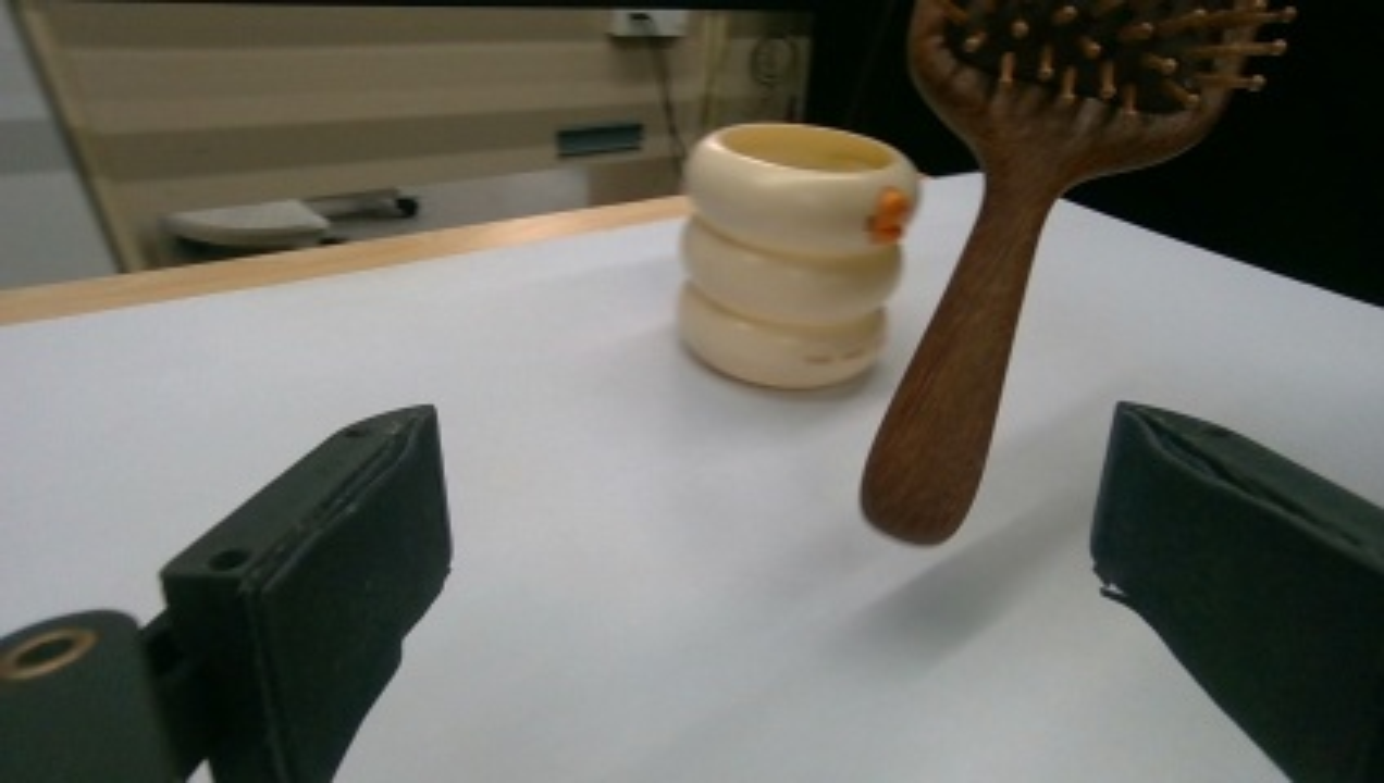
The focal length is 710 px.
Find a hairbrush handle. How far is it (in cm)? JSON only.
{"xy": [925, 464], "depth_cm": 18.8}
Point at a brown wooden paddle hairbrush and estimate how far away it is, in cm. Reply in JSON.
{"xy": [1078, 89], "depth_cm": 18.1}
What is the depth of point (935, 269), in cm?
45.9
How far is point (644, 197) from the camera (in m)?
1.680
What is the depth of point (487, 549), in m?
0.229
